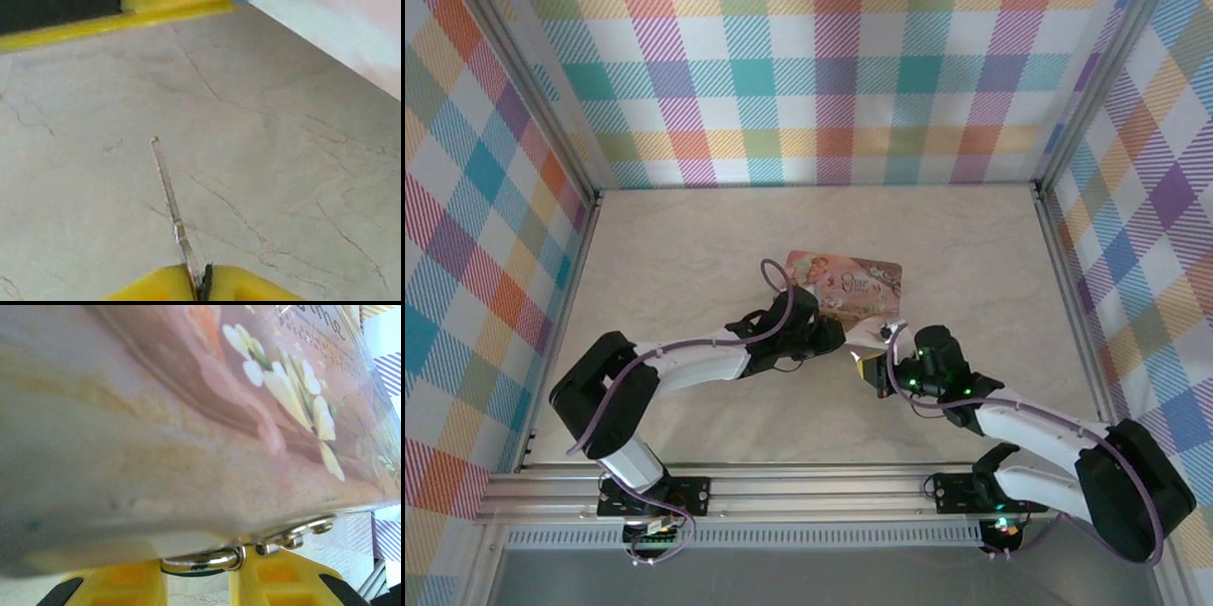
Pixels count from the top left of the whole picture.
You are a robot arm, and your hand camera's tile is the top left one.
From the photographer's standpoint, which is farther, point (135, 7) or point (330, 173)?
point (330, 173)

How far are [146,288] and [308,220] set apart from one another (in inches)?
4.12

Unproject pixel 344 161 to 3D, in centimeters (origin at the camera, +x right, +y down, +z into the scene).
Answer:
(4.7, 0.3, 18.1)

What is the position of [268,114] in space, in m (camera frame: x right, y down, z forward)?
(0.025, -0.014, 0.201)

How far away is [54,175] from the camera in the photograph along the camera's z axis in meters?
0.246

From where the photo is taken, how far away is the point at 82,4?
0.284ft

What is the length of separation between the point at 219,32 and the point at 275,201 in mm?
78

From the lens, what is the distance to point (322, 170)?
0.184 metres

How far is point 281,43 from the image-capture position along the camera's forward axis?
0.209m

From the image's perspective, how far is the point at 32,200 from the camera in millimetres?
248

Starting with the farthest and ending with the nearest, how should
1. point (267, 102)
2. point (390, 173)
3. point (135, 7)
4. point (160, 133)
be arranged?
point (160, 133) > point (267, 102) > point (390, 173) > point (135, 7)

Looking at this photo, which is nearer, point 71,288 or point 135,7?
point 135,7

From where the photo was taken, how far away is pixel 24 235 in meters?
0.243

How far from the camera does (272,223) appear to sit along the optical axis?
0.613ft

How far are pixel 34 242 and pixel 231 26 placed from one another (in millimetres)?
125

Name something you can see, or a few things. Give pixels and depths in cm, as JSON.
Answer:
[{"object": "table", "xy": [4, 176], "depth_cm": 26.3}, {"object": "key", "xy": [172, 201], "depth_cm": 20.6}]

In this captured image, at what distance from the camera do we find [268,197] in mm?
190

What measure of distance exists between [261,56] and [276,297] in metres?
0.142
